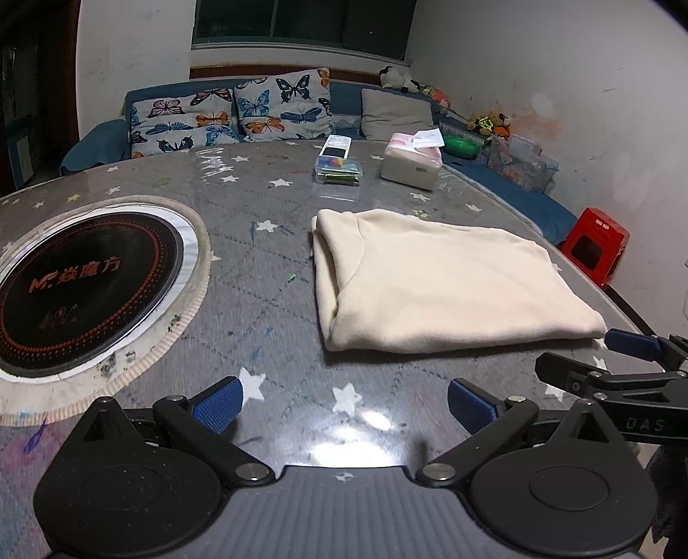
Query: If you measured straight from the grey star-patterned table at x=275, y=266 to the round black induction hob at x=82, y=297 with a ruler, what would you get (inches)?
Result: 7.0 inches.
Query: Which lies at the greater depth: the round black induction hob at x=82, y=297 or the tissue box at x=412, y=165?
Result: The tissue box.
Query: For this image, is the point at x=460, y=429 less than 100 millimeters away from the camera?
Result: No.
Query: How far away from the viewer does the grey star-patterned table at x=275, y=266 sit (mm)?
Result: 264 millimeters.
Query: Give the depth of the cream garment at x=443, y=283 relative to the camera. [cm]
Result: 24.3 centimeters.
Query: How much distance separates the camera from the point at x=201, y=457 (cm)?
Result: 6.5 centimeters.
